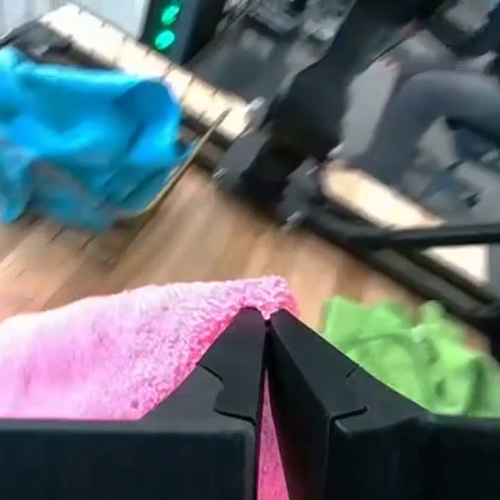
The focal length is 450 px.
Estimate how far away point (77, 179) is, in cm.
42.1
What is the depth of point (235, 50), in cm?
222.5
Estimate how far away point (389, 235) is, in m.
0.555
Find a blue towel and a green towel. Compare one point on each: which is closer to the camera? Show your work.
Blue towel: pixel (64, 134), depth: about 40.6 cm
Green towel: pixel (415, 356), depth: about 48.3 cm
Compare the depths: 40.6 < 48.3
Closer: blue towel
